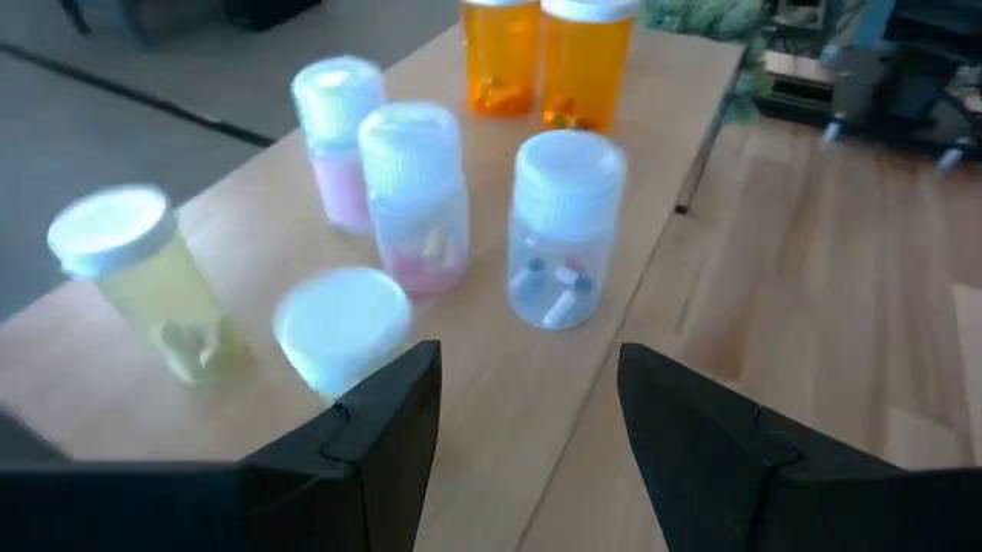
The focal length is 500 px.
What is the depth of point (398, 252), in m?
0.176
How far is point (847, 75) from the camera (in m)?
0.566
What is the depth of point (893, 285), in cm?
38.2
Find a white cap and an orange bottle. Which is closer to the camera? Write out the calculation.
White cap: at (111, 230), depth ~ 12.2 cm
Orange bottle: at (588, 25), depth ~ 21.8 cm
Compare the depths: 12.2 < 21.8
Closer to the camera: white cap
